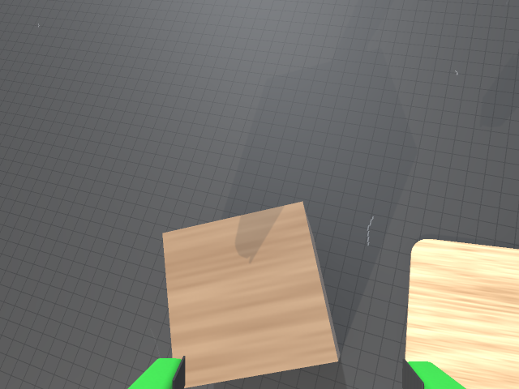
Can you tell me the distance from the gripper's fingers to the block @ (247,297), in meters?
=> Measured from the fingertips, the block @ (247,297) is 0.04m away.
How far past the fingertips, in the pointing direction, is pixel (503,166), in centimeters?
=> To be level with pixel (503,166), the gripper must still advance 9cm.
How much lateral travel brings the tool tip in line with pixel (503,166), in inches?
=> The lateral offset of pixel (503,166) from the gripper fingertips is 5in to the right.
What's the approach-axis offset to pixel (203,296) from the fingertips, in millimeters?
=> Along where the gripper points, the separation between its tips and pixel (203,296) is 31mm.
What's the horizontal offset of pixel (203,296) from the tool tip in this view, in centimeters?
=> The side offset from the fingertips to pixel (203,296) works out to 3cm to the left.
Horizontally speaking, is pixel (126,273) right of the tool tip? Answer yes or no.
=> no
